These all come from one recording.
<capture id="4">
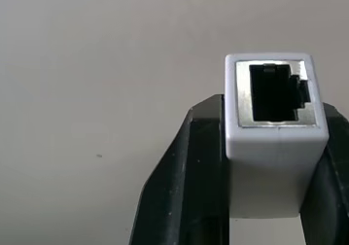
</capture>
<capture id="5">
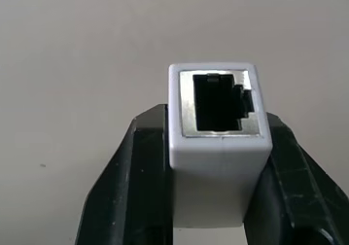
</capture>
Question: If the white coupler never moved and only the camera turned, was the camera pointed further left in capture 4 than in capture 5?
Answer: Yes.

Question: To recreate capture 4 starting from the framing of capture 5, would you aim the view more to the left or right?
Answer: Left.

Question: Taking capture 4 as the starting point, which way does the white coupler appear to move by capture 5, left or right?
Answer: Left.

